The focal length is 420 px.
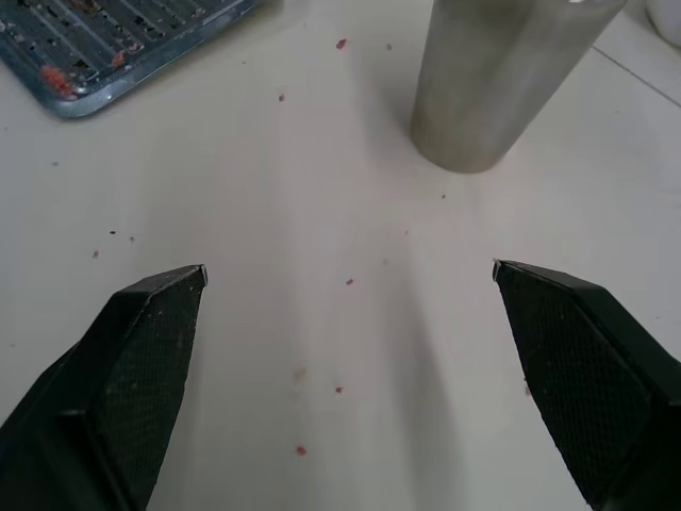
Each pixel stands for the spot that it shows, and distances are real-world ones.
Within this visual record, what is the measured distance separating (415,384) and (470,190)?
0.097 meters

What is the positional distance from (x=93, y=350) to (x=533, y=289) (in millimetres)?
81

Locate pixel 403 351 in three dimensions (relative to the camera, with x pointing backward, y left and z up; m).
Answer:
(-0.157, -0.027, -0.036)

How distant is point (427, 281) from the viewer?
0.566 ft

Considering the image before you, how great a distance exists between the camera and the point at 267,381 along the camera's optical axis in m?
0.149

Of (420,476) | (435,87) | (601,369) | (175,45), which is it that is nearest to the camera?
(601,369)

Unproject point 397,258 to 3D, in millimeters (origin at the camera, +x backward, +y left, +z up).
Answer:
(-178, -28, -1)

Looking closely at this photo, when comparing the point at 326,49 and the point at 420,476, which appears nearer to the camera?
the point at 420,476

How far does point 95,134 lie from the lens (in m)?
0.198

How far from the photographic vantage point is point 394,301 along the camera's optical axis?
167mm

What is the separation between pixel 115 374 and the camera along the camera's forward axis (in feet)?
0.201

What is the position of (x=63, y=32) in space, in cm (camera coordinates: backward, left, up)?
(-21.6, 13.7, 11.5)

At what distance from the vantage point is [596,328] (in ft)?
0.219

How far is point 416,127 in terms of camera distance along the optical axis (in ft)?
0.648

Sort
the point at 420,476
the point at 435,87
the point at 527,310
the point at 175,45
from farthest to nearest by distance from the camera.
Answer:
the point at 175,45, the point at 435,87, the point at 420,476, the point at 527,310

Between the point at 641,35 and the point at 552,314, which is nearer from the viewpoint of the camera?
the point at 552,314

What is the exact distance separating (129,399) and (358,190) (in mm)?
147

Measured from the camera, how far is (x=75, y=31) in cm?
21.6

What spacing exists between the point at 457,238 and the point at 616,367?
12.5 cm

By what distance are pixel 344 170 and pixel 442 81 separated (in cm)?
5.9

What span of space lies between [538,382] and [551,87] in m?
0.119

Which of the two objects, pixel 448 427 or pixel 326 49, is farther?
pixel 326 49

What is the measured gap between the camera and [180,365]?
0.085 meters
